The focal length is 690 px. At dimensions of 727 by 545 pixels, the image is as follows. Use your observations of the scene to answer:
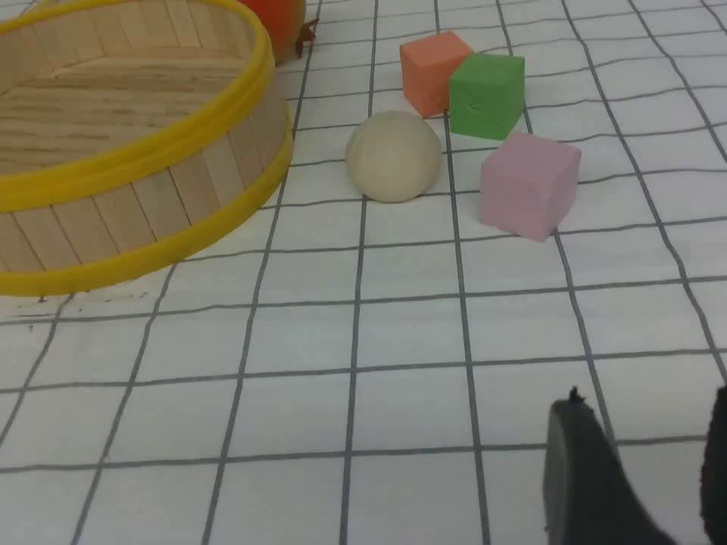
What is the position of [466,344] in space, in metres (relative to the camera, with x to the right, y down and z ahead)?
(0.042, 0.029, 0.278)

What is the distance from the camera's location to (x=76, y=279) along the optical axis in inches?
13.77

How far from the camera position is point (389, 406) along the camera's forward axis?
0.856 feet

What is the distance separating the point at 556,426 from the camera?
3.95 inches

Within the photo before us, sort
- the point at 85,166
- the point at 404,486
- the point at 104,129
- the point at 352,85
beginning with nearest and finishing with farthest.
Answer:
the point at 404,486 → the point at 85,166 → the point at 104,129 → the point at 352,85

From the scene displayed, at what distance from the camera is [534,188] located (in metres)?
0.308

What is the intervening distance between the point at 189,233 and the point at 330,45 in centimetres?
22.7

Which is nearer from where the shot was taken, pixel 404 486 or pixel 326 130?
pixel 404 486

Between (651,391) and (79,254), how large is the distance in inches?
10.45

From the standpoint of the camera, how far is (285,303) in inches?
12.37

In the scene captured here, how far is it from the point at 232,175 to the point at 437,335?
143mm

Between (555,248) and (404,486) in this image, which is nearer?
(404,486)

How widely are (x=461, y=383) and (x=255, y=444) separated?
0.272 feet

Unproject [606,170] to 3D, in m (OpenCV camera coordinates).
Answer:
(0.127, -0.053, 0.358)

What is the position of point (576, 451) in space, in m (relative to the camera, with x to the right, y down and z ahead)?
(0.029, 0.024, 0.093)

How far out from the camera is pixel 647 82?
41.5 cm

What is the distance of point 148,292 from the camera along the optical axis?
34.3 cm

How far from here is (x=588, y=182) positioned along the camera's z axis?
0.353 meters

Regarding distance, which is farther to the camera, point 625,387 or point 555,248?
point 555,248

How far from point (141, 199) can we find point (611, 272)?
217 mm

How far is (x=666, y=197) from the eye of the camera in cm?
33.5

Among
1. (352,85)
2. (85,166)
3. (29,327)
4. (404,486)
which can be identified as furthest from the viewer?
(352,85)

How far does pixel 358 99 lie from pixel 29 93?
212 mm
